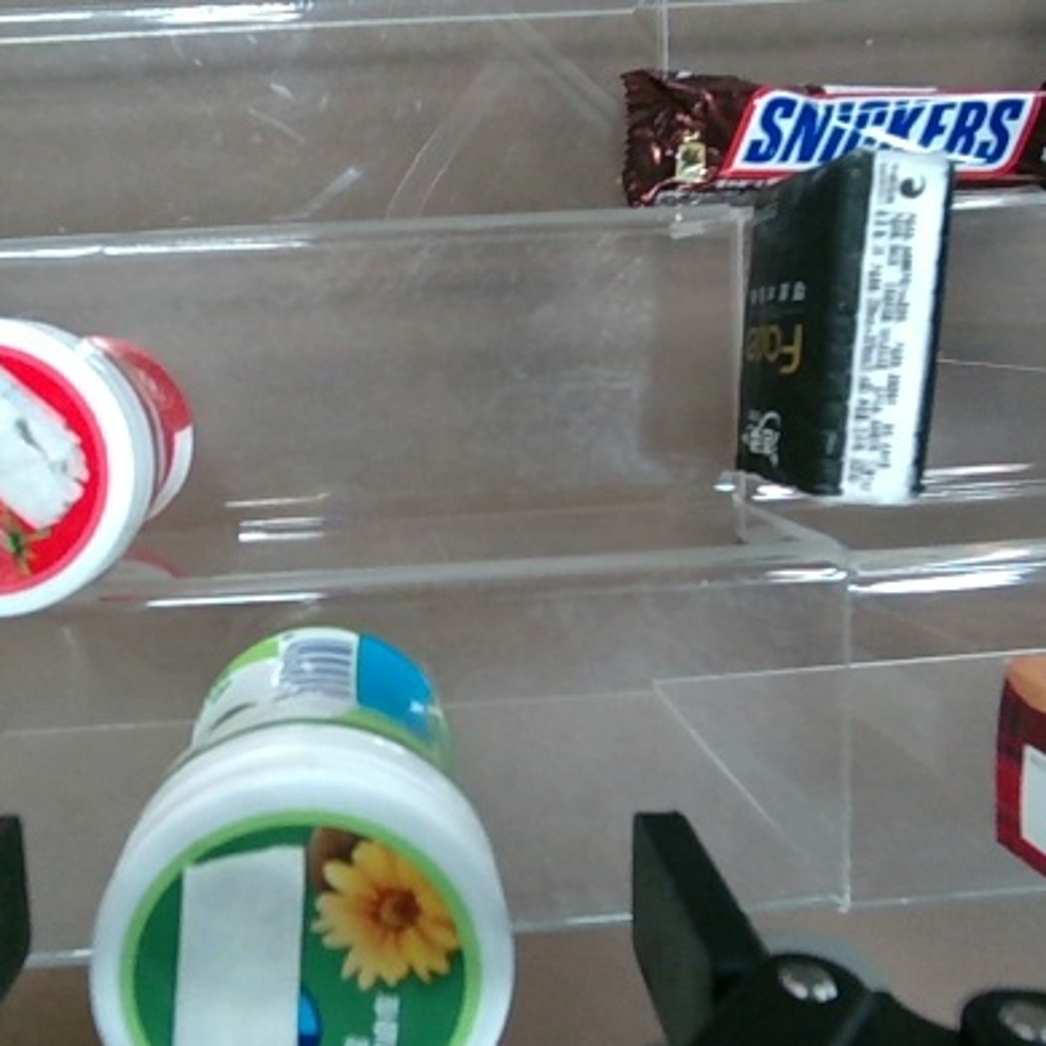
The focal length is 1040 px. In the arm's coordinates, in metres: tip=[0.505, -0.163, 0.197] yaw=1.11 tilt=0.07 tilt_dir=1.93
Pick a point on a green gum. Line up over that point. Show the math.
Green gum: at (307, 918)
Where the gripper would land: (334, 828)
Gap right in the image ≈ -0.003 m
Gap up in the image ≈ 0.000 m
Image right, in the arm's axes = (cos(yaw), sin(yaw)) = (cos(1.11), sin(1.11)) = (0.445, 0.896)
Image up, in the arm's axes = (-sin(yaw), cos(yaw)) = (-0.896, 0.445)
Move = gap right × image right + gap up × image up = -0.003 × (0.445, 0.896) + 0.000 × (-0.896, 0.445) = (-0.001, -0.003) m
Target = tip + move = (0.505, -0.163) + (-0.001, -0.003) = (0.504, -0.166) m
Distance to move = √((-0.001)² + (-0.003)²) = 0.003 m
Lined up before the move (within 0.02 m)? 0.003 < 0.02, so yes
